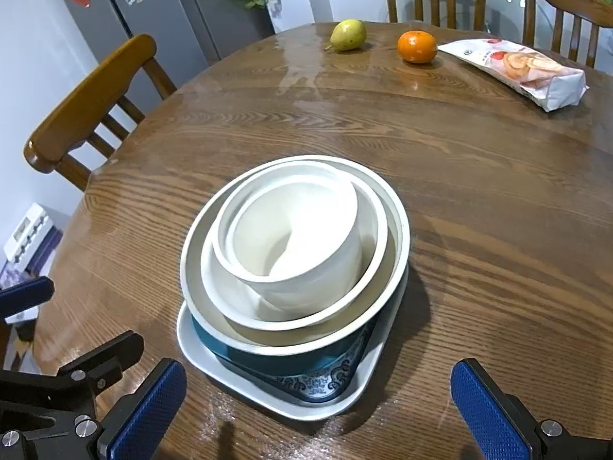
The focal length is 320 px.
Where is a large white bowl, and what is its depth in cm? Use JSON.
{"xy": [249, 340], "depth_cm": 17.1}
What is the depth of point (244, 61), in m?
0.524
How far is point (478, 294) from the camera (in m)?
0.218
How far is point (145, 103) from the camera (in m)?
1.335
